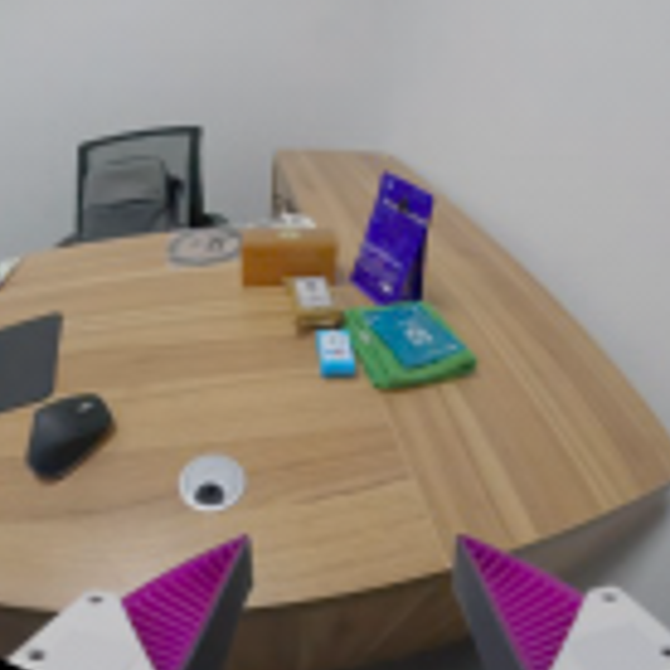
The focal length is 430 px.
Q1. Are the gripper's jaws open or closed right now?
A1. The gripper is open, with a wide gap between its two jaws.

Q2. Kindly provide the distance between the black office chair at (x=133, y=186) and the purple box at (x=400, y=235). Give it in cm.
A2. About 89.7 cm.

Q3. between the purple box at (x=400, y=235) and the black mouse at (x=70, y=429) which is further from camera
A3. The purple box.

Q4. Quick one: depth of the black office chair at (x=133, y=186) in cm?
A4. About 110.9 cm.

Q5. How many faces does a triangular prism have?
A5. A triangular prism has five faces.

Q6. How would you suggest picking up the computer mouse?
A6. Grip it gently by its sides and avoid pressing down on the buttons.

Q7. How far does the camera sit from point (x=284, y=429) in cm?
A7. About 46.0 cm.

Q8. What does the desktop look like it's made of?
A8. It looks like wood or a wood-effect laminate.

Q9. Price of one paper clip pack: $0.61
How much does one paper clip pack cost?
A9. One paper clip pack costs $0.61.

